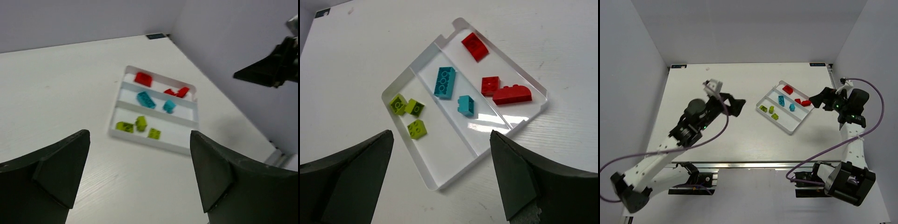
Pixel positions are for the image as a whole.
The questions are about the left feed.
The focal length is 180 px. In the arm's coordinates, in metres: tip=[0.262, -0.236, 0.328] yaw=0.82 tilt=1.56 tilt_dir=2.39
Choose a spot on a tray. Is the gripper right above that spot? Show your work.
Tray: pixel (153, 142)
Where the gripper would land: (97, 210)
Gap right in the picture ≈ 0.118 m
Gap up in the picture ≈ 0.167 m
Picture right, in the arm's axes = (cos(yaw), sin(yaw)) = (cos(0.82), sin(0.82)) = (0.682, 0.731)
Picture up, in the arm's axes = (-sin(yaw), cos(yaw)) = (-0.731, 0.682)
Move = gap right × picture right + gap up × picture up = 0.118 × (0.682, 0.731) + 0.167 × (-0.731, 0.682) = (-0.042, 0.200) m
Target = tip + move = (0.262, -0.236) + (-0.042, 0.200) = (0.220, -0.036) m
Distance to move = √((-0.042)² + 0.200²) = 0.204 m
Lined up (within 0.02 m)? 0.204 ≥ 0.02, so no
